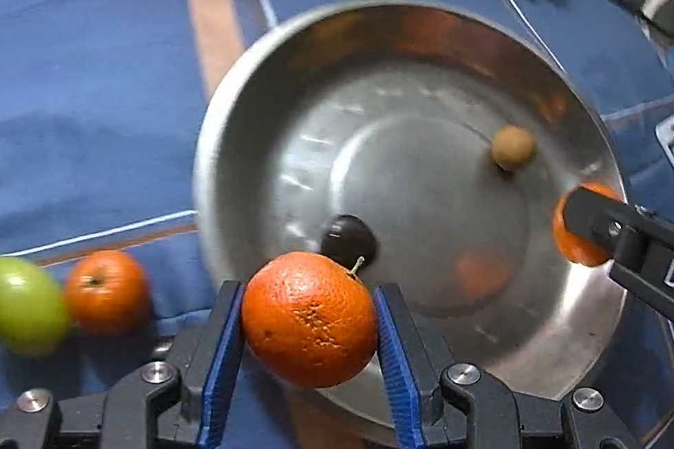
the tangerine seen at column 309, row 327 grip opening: 3.6 cm
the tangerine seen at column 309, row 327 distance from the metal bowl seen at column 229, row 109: 11.3 cm
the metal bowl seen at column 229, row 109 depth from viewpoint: 18.0 cm
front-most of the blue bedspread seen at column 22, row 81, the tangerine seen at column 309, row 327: the tangerine
